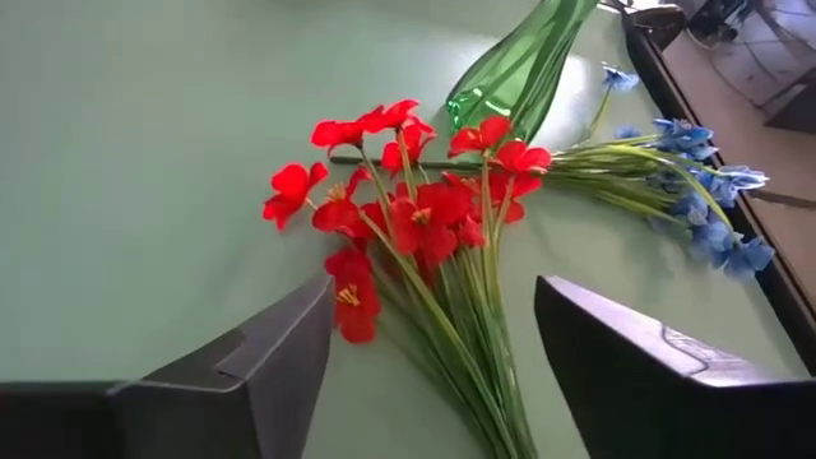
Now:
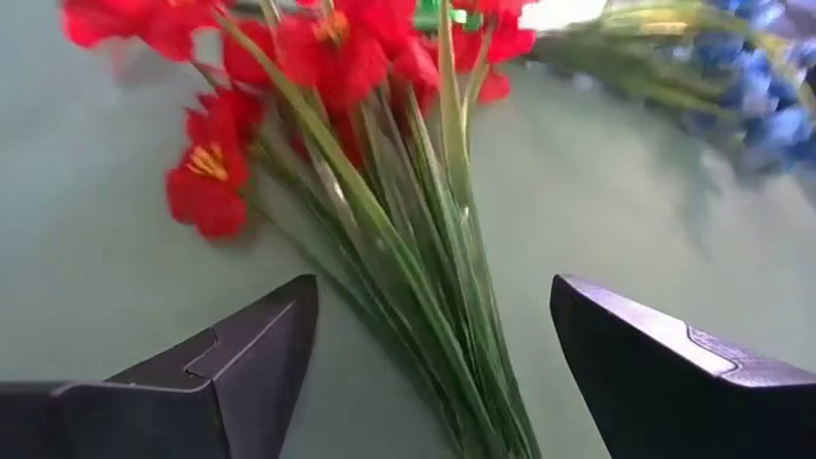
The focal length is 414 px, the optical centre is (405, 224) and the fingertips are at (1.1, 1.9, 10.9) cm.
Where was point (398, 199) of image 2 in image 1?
[460, 317]
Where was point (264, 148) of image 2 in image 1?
[376, 279]
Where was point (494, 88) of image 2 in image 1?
[514, 212]
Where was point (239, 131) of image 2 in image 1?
[364, 272]
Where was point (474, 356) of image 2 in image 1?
[503, 406]
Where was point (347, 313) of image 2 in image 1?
[430, 388]
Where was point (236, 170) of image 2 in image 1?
[365, 300]
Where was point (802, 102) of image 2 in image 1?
[725, 221]
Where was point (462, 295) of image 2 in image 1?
[497, 372]
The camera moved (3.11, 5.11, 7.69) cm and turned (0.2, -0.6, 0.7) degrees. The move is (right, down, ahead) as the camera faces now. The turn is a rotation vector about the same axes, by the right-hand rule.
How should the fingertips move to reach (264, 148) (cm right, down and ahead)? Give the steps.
Match in image 1: (376, 279)
Lens distortion: small
Corrected for the turn = (376, 279) rotated by (-0.2, 0.6, -0.7) degrees = (381, 281)
Parallax in y = 281 − 148 = 133 px
Pixels from centre = 281 − 224 = 57 px
Depth = (focal length × move down − pixels from centre × move ahead) ÷ parallax = (414 × 5.11 − 57 × 7.69) ÷ 133 = (2115.54 − 438.33) ÷ 133 = 1677.21 ÷ 133 = 12.6 cm
Right of the camera = (x − centre x) × depth ÷ focal length = (264 − 405) × 12.6 ÷ 414 = -4.3 cm
Down from the camera = (y − centre y) × depth ÷ focal length = (148 − 224) × 12.6 ÷ 414 = -2.3 cm
From the fingertips = (right, down, depth) − fingertips = (-4.3, -2.3, 12.6) − (1.1, 1.9, 10.9) = (-5.4, -4.2, 1.7) cm
Between the fingers? no
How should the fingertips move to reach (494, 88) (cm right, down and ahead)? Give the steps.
Match in image 1: (514, 212)
Lens distortion: small
Corrected for the turn = (514, 212) rotated by (-0.2, 0.6, -0.7) degrees = (518, 212)
Parallax in y = 212 − 88 = 124 px
Pixels from centre = 212 − 224 = -12 px
Depth = (focal length × move down − pixels from centre × move ahead) ÷ parallax = (414 × 5.11 − (-12) × 7.69) ÷ 124 = (2115.54 − (-92.28)) ÷ 124 = 2207.82 ÷ 124 = 17.8 cm
Right of the camera = (x − centre x) × depth ÷ focal length = (494 − 405) × 17.8 ÷ 414 = 3.8 cm
Down from the camera = (y − centre y) × depth ÷ focal length = (88 − 224) × 17.8 ÷ 414 = -5.8 cm
From the fingertips = (right, down, depth) − fingertips = (3.8, -5.8, 17.8) − (1.1, 1.9, 10.9) = (2.7, -7.7, 6.9) cm
Between the fingers? no
